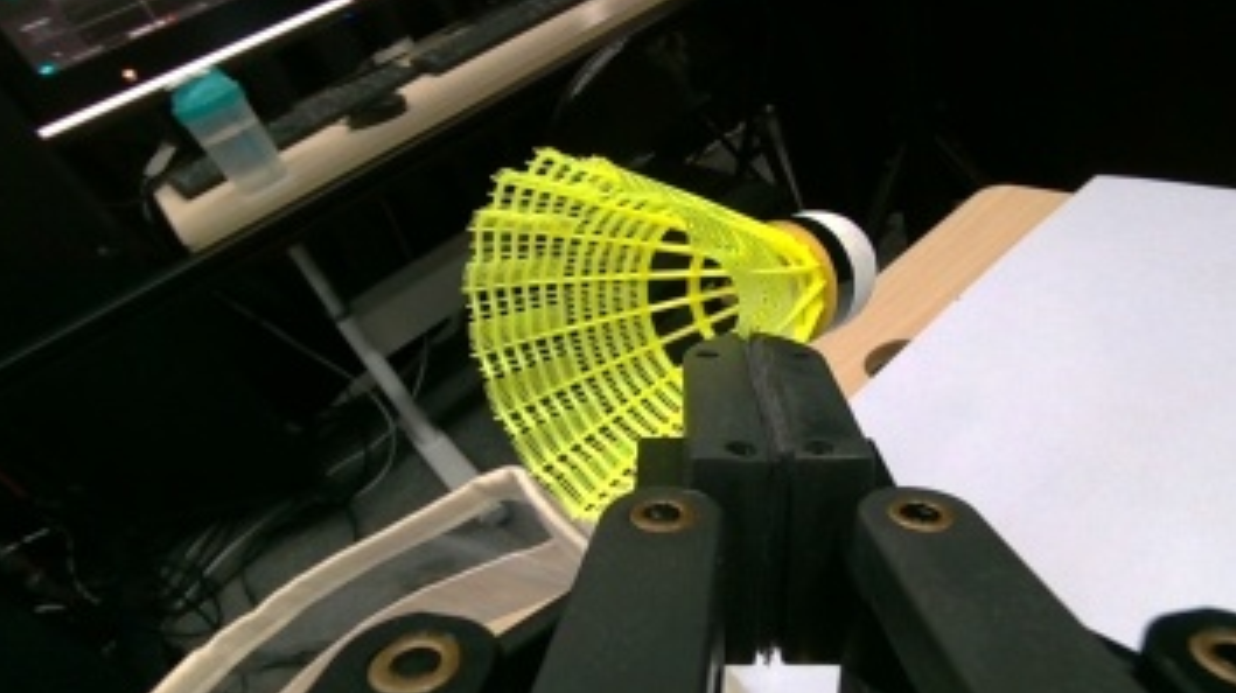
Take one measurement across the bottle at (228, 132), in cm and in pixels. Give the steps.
Real size ≈ 8.9 cm
Edges: (203, 153), (252, 113)
Size in pixels = sqrt((252 - 203)^2 + (153 - 113)^2) = 63 px
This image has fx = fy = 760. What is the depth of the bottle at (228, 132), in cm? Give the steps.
Depth = focal length * real size / size in pixels = 760 * 8.9 / 63 = 107.4 cm
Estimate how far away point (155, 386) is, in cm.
145.1
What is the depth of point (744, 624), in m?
0.089
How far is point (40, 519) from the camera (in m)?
1.507
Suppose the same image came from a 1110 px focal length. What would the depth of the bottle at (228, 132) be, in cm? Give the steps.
Depth = focal length * real size / size in pixels = 1110 * 8.9 / 63 = 156.8 cm
